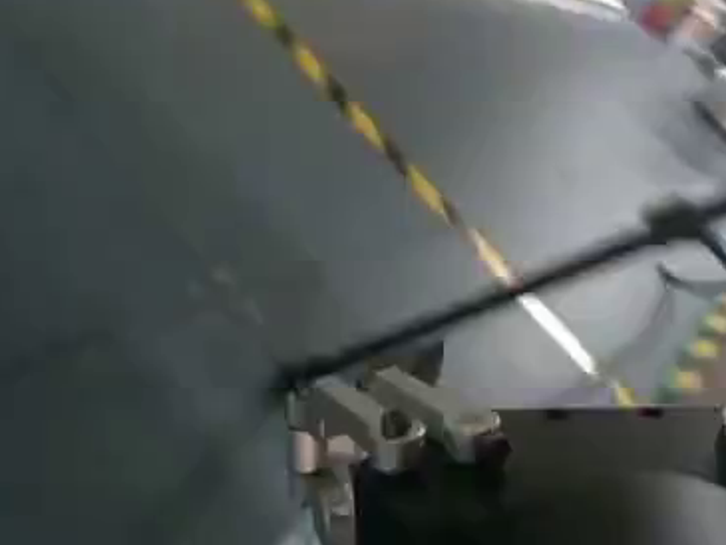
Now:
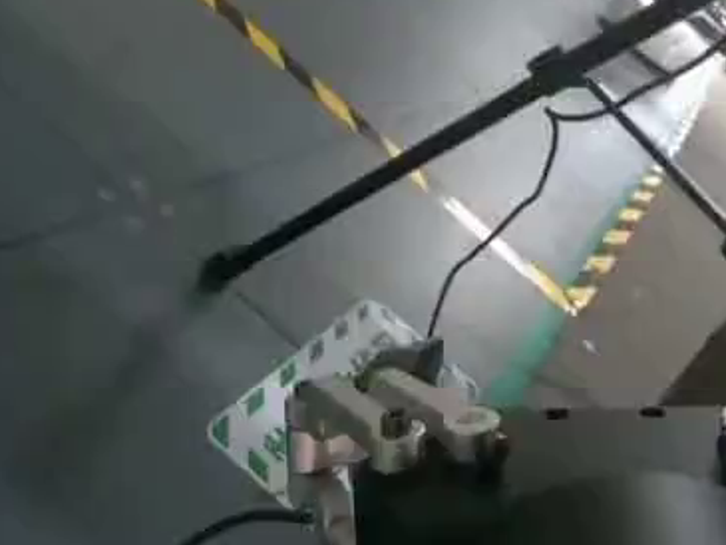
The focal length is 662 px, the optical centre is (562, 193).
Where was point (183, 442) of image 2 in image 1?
out of view
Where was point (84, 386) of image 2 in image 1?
out of view
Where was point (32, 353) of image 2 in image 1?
out of view
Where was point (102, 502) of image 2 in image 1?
out of view
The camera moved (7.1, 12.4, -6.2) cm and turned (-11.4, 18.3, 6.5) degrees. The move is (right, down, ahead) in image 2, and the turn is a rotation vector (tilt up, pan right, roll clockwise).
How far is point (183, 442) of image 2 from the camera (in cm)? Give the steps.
In image 1: out of view, so can't triangulate
Depth ≈ 59.2 cm
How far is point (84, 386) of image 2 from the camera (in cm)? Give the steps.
In image 1: out of view, so can't triangulate
Depth ≈ 57.3 cm
